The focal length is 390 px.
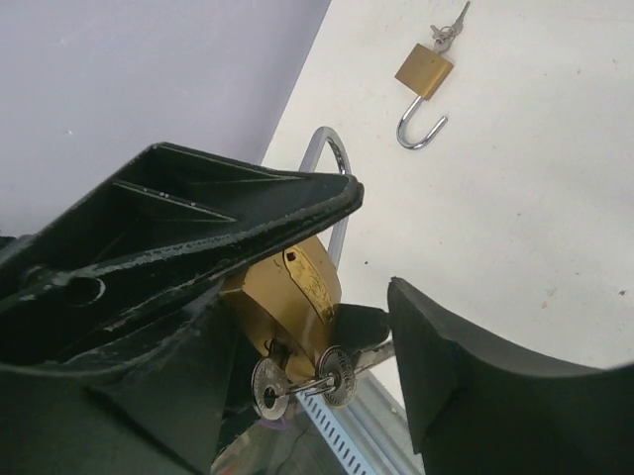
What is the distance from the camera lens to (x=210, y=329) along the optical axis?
107 mm

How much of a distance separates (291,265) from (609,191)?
1.107ft

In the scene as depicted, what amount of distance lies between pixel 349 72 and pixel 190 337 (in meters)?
0.599

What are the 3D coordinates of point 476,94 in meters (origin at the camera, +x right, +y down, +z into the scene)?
(0.183, -0.168, 0.441)

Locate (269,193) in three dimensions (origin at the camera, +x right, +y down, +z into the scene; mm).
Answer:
(-16, -15, 125)

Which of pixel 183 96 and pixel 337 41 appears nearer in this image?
pixel 337 41

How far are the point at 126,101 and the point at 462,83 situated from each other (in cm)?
53.6

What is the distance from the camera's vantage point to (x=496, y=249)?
1.305 ft

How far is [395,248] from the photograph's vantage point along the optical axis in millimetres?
491

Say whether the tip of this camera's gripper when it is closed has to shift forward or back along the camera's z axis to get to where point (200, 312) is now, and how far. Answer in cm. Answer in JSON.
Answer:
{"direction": "back", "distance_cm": 4.4}

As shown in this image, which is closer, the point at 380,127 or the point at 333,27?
the point at 380,127

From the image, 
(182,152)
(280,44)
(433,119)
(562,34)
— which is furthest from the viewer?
(280,44)

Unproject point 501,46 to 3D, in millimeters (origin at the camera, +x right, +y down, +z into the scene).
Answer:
(205, -218, 427)

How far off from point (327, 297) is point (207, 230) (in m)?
0.053

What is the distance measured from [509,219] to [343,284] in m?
0.239

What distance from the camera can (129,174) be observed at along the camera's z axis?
0.132 metres

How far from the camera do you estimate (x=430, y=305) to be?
114 mm

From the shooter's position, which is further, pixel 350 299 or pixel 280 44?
pixel 280 44

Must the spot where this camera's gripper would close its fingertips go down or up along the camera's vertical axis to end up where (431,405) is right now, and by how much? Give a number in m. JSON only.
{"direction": "down", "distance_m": 0.024}

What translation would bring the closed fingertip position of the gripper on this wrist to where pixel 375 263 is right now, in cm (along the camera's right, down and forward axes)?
(7.7, 1.3, 36.2)

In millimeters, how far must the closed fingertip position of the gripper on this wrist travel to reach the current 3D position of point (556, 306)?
300

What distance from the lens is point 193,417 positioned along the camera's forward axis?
0.310ft

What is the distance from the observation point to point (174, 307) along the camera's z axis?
0.365 ft

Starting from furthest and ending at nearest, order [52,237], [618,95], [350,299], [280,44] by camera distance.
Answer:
[280,44] → [350,299] → [618,95] → [52,237]

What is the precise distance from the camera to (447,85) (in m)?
0.472

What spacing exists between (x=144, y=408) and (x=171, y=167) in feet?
0.317

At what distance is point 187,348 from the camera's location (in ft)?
0.293
